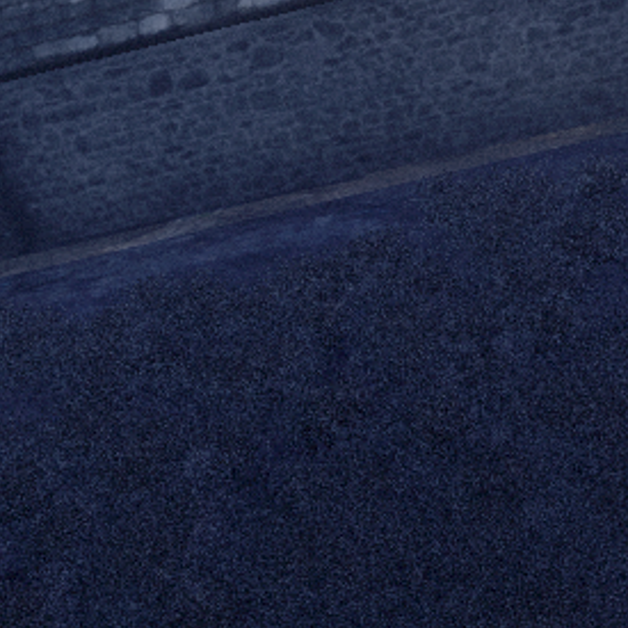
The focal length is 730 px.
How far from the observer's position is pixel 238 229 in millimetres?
11447

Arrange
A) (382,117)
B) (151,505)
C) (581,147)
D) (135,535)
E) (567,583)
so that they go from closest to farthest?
(567,583) → (135,535) → (151,505) → (581,147) → (382,117)

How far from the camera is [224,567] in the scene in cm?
422

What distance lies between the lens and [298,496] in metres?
4.91

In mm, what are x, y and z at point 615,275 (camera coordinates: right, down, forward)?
(2891, -340, 7078)

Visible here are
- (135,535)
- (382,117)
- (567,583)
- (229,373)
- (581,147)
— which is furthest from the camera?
(382,117)

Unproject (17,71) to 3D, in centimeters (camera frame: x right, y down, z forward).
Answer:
(-466, -373, 1176)

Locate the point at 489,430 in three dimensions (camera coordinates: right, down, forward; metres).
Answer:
(1.20, 0.82, 4.96)

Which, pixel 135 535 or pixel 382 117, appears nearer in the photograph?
pixel 135 535

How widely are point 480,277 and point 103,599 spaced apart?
471 cm

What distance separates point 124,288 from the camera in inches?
367

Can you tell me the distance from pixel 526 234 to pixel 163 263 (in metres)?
5.33

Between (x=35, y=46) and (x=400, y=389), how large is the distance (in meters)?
9.03

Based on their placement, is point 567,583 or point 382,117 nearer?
point 567,583

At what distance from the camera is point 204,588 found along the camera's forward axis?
4191mm

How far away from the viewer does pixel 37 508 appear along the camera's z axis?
548cm

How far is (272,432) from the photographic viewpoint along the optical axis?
574 centimetres

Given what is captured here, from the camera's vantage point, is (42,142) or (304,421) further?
(42,142)

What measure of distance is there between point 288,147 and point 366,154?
1.31m

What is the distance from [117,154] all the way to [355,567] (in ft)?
33.0

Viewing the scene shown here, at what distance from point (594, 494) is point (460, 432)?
133 cm

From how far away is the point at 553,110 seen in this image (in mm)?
12303

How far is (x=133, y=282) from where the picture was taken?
9.43 meters
